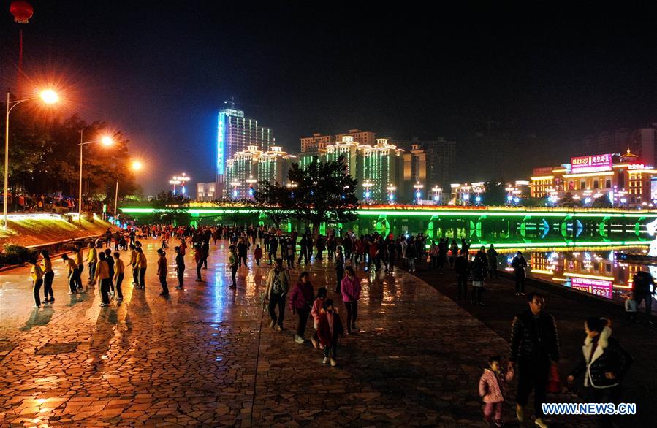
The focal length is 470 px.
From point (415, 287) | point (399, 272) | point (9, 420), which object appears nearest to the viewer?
point (9, 420)

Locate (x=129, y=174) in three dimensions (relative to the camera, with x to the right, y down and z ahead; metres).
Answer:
(-26.81, -5.27, 63.12)

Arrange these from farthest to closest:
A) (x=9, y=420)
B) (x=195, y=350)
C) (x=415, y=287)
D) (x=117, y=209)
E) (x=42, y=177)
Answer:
1. (x=117, y=209)
2. (x=42, y=177)
3. (x=415, y=287)
4. (x=195, y=350)
5. (x=9, y=420)

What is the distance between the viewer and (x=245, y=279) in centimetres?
1789

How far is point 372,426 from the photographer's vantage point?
5.64m

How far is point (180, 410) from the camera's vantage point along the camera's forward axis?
6059 millimetres

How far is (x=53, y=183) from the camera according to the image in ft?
168

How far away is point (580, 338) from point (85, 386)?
30.3 feet

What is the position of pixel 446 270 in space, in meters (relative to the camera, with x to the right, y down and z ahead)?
(5.52, 2.66, 21.97)

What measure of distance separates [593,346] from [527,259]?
121ft

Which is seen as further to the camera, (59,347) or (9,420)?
(59,347)

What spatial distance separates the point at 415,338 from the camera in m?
9.63

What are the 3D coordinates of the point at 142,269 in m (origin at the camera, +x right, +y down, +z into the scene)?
(-6.03, 1.82, 15.20)

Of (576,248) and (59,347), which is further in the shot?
(576,248)

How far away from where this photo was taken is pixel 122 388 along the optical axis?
6.79m

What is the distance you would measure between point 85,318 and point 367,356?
7.03 metres

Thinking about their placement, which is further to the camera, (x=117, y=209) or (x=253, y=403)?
(x=117, y=209)

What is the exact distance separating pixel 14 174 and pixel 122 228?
1760 centimetres

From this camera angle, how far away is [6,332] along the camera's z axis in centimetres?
988

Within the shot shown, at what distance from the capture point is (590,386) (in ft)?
17.4

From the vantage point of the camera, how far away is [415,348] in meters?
8.89

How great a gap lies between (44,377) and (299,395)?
13.2 feet

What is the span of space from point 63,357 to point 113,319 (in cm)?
289
